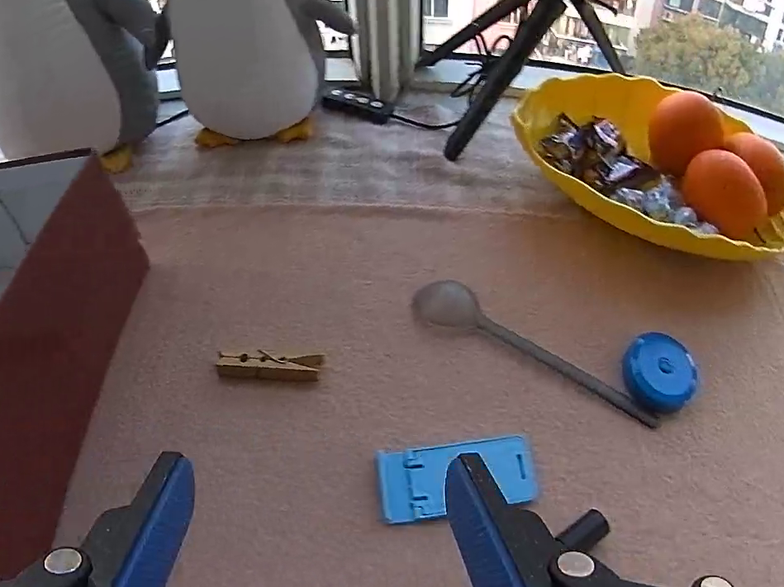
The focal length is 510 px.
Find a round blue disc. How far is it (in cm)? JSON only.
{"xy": [662, 376], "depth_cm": 24.0}
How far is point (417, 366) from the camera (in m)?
0.277
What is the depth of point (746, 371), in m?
0.245
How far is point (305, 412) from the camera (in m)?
0.267
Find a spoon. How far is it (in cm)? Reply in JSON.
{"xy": [446, 302], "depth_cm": 29.2}
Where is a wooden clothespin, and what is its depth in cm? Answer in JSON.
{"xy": [239, 366], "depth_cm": 27.5}
